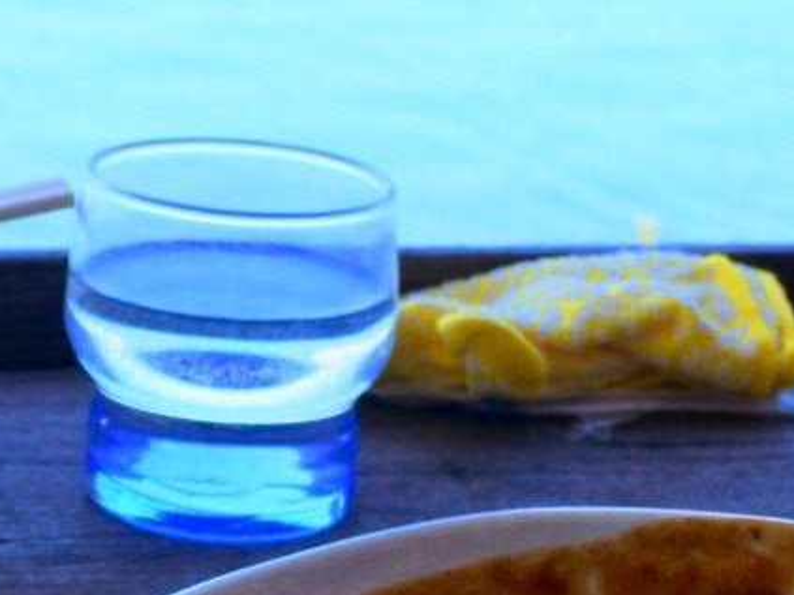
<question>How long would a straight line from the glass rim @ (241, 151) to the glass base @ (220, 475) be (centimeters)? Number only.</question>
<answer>8.1</answer>
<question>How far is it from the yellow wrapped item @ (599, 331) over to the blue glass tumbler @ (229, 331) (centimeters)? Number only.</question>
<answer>14.3</answer>
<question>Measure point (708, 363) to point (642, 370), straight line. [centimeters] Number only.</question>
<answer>1.7</answer>
